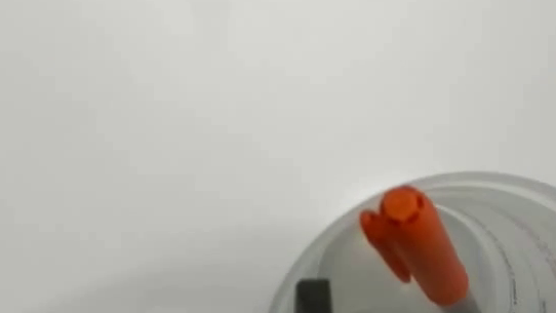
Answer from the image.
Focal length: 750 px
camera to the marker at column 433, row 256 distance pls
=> Approx. 16.8 cm
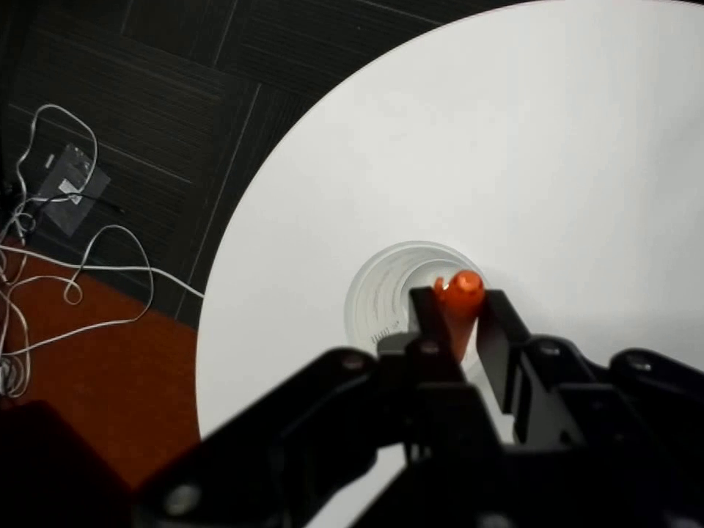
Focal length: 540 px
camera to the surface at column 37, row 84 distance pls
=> Approx. 144.3 cm
